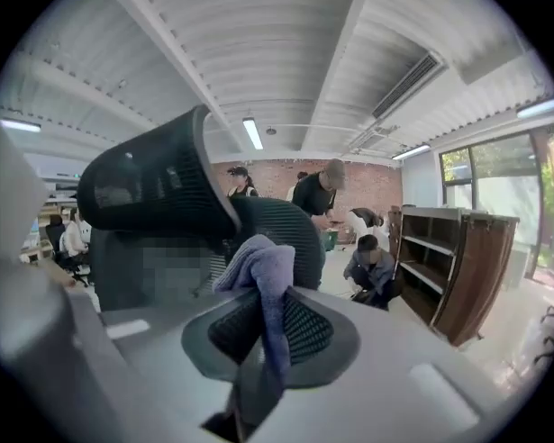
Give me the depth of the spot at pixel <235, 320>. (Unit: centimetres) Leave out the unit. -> 7
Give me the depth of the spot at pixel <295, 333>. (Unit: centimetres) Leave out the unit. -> 8
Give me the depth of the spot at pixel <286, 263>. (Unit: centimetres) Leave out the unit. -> 10
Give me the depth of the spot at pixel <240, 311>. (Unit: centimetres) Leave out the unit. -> 7
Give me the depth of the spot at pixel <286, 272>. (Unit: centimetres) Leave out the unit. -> 10
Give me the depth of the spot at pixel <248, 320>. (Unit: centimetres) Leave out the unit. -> 8
